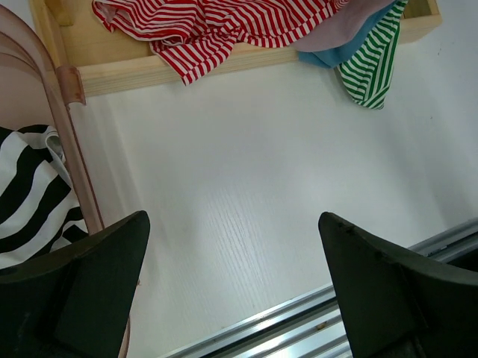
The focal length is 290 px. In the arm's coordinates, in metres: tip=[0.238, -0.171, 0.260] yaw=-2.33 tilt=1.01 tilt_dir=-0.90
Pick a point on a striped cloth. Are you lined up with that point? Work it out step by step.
Striped cloth: at (42, 220)
Where the gripper would land if lowered vertically: (195, 219)
Offset right in the picture ~ -0.159 m
Offset up in the picture ~ -0.004 m
Picture right, in the arm's axes = (cos(yaw), sin(yaw)) = (cos(-2.33), sin(-2.33)) = (-0.688, -0.725)
Picture up, in the arm's axes = (-sin(yaw), cos(yaw)) = (0.725, -0.688)
Move = offset right * picture right + offset up * picture up = -0.159 * (-0.688, -0.725) + (-0.004) * (0.725, -0.688) = (0.106, 0.118) m
Goal = tip + move = (0.238, -0.171) + (0.106, 0.118) = (0.344, -0.053) m
Distance to move = sqrt(0.106**2 + 0.118**2) = 0.159 m
Lined up (within 0.02 m)? 0.159 >= 0.02, so no
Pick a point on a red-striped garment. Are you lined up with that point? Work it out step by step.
Red-striped garment: at (193, 33)
Where the gripper would land if lowered vertically: (195, 219)
Offset right in the picture ~ -0.014 m
Offset up in the picture ~ 0.242 m
Picture right, in the arm's axes = (cos(yaw), sin(yaw)) = (cos(-2.33), sin(-2.33)) = (-0.688, -0.725)
Picture up, in the arm's axes = (-sin(yaw), cos(yaw)) = (0.725, -0.688)
Move = offset right * picture right + offset up * picture up = -0.014 * (-0.688, -0.725) + 0.242 * (0.725, -0.688) = (0.185, -0.156) m
Goal = tip + move = (0.238, -0.171) + (0.185, -0.156) = (0.423, -0.327) m
Distance to move = sqrt(0.185**2 + (-0.156)**2) = 0.242 m
Lined up (within 0.02 m)? 0.242 >= 0.02, so no
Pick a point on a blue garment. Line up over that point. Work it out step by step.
Blue garment: at (329, 59)
Where the gripper would land if lowered vertically: (195, 219)
Offset right in the picture ~ 0.174 m
Offset up in the picture ~ 0.225 m
Picture right, in the arm's axes = (cos(yaw), sin(yaw)) = (cos(-2.33), sin(-2.33)) = (-0.688, -0.725)
Picture up, in the arm's axes = (-sin(yaw), cos(yaw)) = (0.725, -0.688)
Move = offset right * picture right + offset up * picture up = 0.174 * (-0.688, -0.725) + 0.225 * (0.725, -0.688) = (0.043, -0.281) m
Goal = tip + move = (0.238, -0.171) + (0.043, -0.281) = (0.281, -0.452) m
Distance to move = sqrt(0.043**2 + (-0.281)**2) = 0.284 m
Lined up before the move (within 0.02 m)? 0.284 >= 0.02, so no
